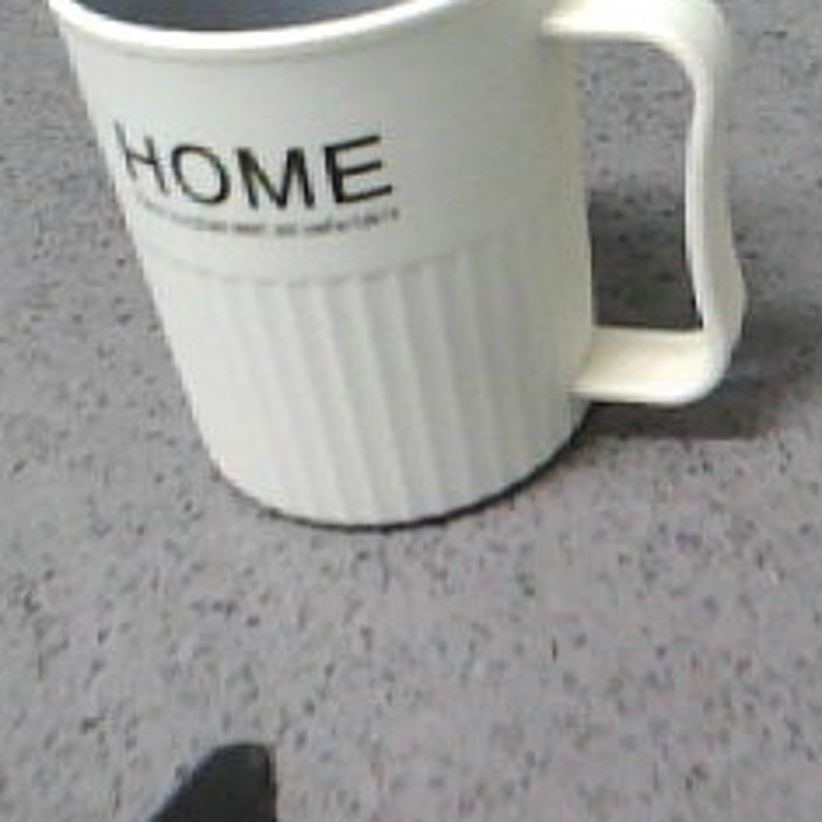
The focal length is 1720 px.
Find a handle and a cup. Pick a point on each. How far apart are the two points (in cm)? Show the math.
Handle: pixel (638, 365), depth: about 30.9 cm
Cup: pixel (288, 92), depth: about 24.5 cm
Offset in the image plane: about 6.5 cm
Depth offset = 30.9 - 24.5 = 6.4 cm
Total distance = sqrt(offset in the image plane^2 + depth offset^2) = sqrt(6.5^2 + 6.4^2) = 9.1 cm
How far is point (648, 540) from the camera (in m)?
0.294
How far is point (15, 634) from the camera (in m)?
0.290
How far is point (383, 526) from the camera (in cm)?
30.3
